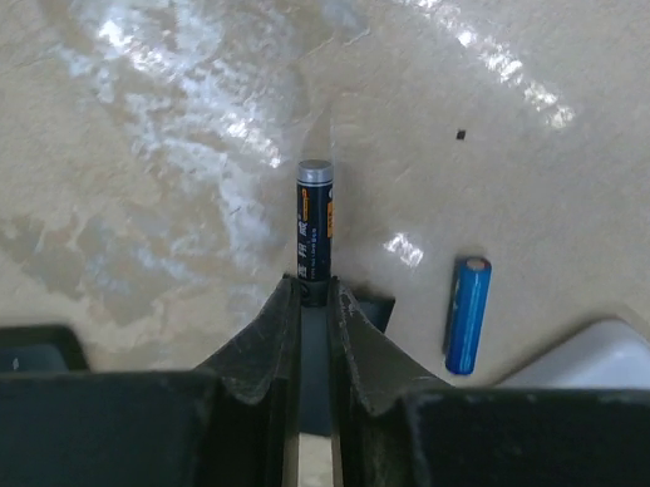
Q1. How far off is the surface at (316, 330) from the surface at (33, 249)?
A1. 10.3 cm

Q2. Is the surface at (316, 330) further away from the camera than the surface at (516, 458)?
A2. Yes

Q3. Which is farther out, the surface at (535, 29) or the surface at (630, 298)?
A3. The surface at (630, 298)

Q4. Tell me how far it is between the surface at (68, 244) and the surface at (630, 298).
A4. 19.2 cm

Q5. From the camera's viewpoint, is the surface at (68, 244) closer in than the surface at (369, 0)?
A5. No

Q6. the depth at the surface at (33, 249)?
A6. 17.0 cm

